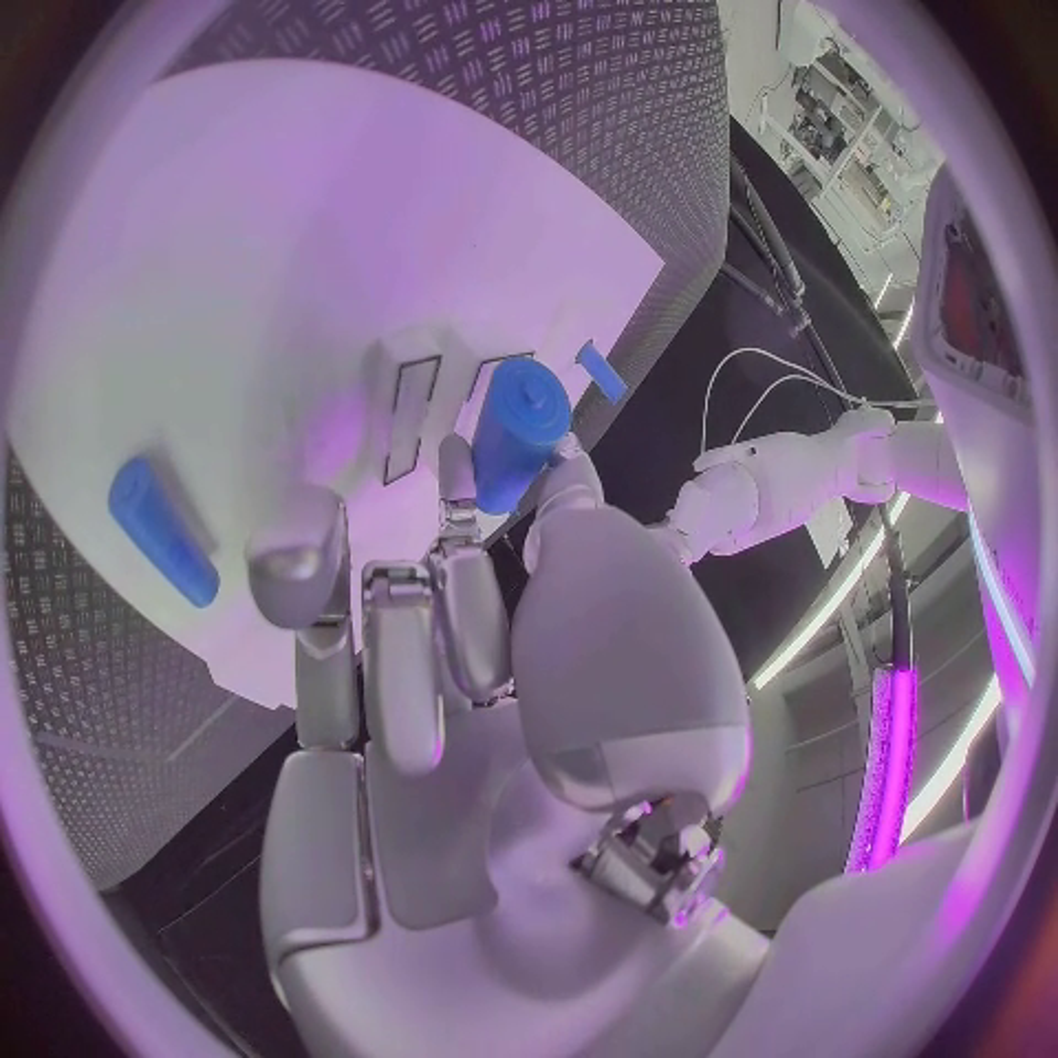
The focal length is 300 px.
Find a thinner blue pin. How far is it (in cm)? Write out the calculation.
Pixel: (589, 358)
Endpoints: (582, 349), (621, 397)
Apparent span = sqrt((621 - 582)**2 + (397 - 349)**2) = 62 px
Physical span ~ 4.1 cm
Depth = focal length * physical span / apparent span = 300 * 4.1 / 62 = 19.8 cm
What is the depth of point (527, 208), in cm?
8.8
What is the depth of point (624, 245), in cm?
15.5
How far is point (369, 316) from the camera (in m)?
0.075
